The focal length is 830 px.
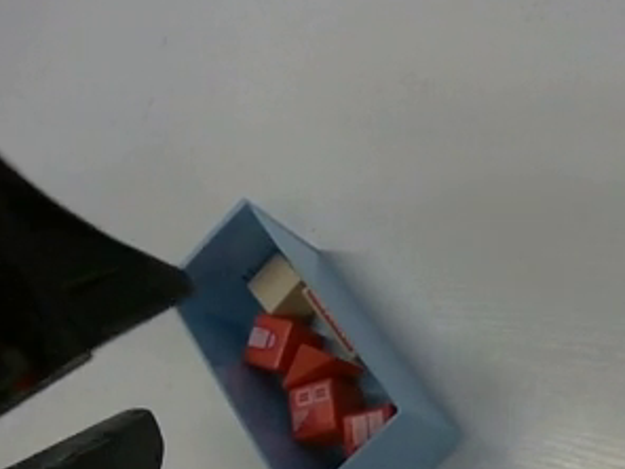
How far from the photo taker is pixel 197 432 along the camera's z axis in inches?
20.82

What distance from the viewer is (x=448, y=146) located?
50.3cm

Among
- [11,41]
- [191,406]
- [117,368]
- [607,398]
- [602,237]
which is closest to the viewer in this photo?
[607,398]

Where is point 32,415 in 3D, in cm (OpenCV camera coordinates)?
(-20.2, 13.2, 62.1)

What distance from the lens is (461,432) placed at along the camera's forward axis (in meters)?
0.43

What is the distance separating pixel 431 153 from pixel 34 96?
41.0cm

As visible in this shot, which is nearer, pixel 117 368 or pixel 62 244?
pixel 62 244

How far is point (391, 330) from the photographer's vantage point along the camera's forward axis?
476 millimetres

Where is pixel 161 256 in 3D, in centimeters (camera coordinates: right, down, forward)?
(-10.5, 1.7, 60.5)

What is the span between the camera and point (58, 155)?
716 millimetres

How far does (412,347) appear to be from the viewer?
18.28 inches

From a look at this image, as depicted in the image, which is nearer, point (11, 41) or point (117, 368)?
point (117, 368)

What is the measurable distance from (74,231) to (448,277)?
0.725ft

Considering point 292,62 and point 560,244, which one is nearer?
point 560,244

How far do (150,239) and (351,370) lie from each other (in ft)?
0.72

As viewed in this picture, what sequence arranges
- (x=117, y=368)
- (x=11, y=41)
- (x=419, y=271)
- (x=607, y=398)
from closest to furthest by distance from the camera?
(x=607, y=398) < (x=419, y=271) < (x=117, y=368) < (x=11, y=41)

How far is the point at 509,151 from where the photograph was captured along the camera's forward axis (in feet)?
1.56

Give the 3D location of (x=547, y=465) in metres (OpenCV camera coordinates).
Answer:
(0.117, 0.115, 0.395)

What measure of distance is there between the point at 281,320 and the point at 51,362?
211mm

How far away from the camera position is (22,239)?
0.988 feet

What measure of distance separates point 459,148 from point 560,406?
17.1cm

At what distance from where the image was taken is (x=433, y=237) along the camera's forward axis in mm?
484

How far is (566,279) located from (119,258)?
8.99 inches
